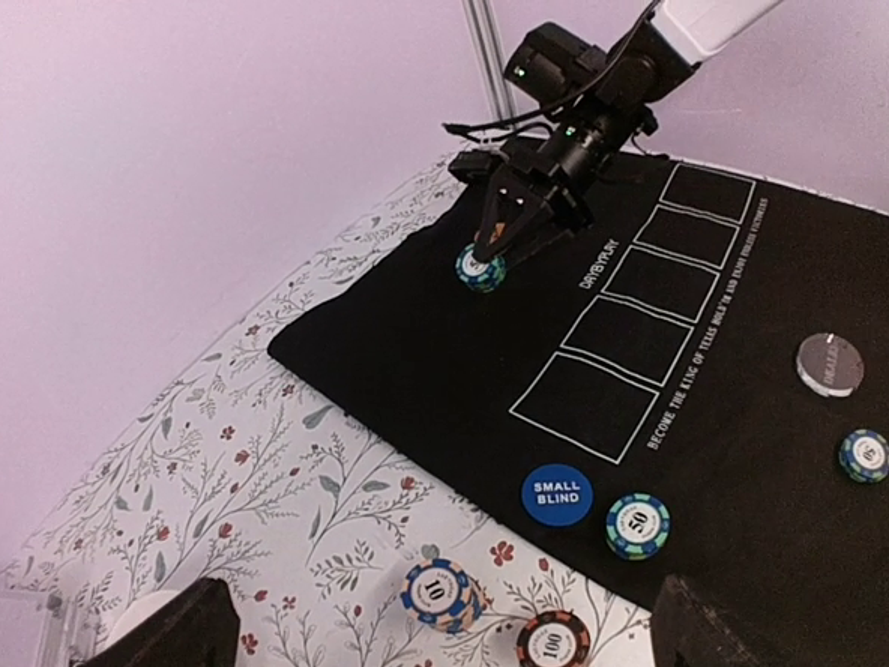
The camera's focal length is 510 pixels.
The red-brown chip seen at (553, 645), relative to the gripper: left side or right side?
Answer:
Right.
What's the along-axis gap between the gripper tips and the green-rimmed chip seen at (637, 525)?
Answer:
15.2 cm.
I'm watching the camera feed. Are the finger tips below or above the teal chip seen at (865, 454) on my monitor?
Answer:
Below.
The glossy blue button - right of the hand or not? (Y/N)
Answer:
Y.
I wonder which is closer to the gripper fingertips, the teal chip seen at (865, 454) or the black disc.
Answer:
The teal chip.
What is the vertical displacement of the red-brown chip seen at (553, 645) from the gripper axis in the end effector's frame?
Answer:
Down by 16.0 cm.
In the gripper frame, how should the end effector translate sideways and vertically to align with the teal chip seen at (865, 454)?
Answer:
Right by 29.2 cm, down by 9.1 cm.
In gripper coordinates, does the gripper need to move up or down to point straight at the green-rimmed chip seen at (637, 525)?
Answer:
Down.
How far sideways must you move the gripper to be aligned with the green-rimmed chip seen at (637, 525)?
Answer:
Right by 11.8 cm.
